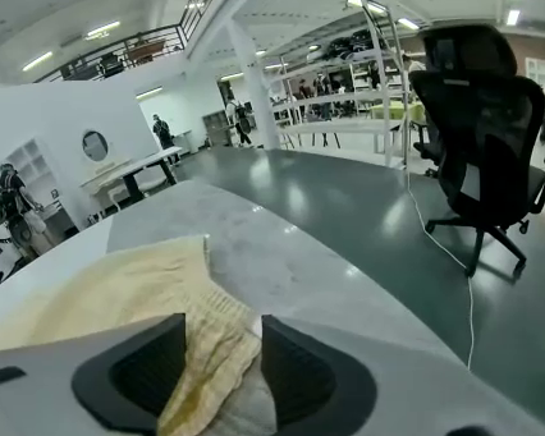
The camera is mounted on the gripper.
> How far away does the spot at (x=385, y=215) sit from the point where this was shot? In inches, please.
55.8 inches
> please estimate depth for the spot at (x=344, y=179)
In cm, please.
200.0 centimeters
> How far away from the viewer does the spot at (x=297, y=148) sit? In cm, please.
359.2 centimeters
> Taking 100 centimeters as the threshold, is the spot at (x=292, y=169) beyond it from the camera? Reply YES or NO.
YES
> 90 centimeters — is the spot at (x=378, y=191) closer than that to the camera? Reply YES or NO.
NO
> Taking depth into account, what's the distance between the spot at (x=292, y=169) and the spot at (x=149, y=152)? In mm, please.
2619 millimeters
